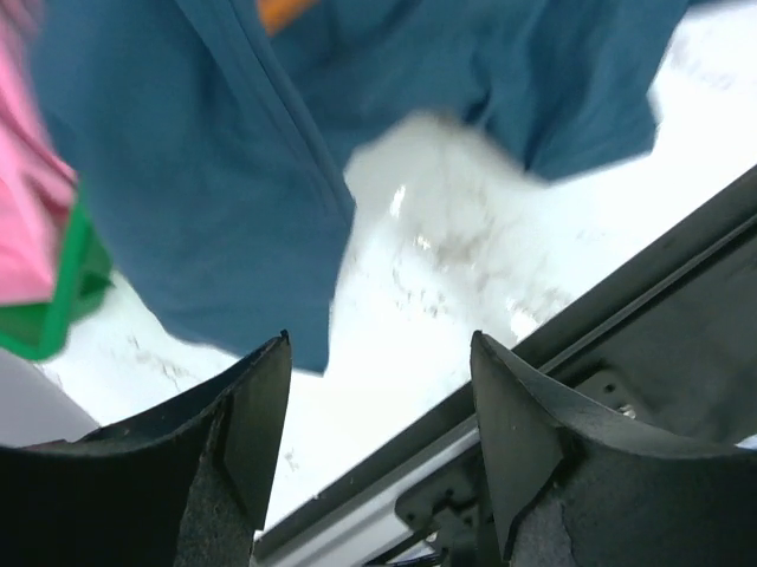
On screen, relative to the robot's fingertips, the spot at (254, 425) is lower.
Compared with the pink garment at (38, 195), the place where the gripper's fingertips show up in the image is lower.
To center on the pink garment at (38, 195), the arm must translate left.
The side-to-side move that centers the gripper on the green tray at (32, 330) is 23.7 centimetres to the left.
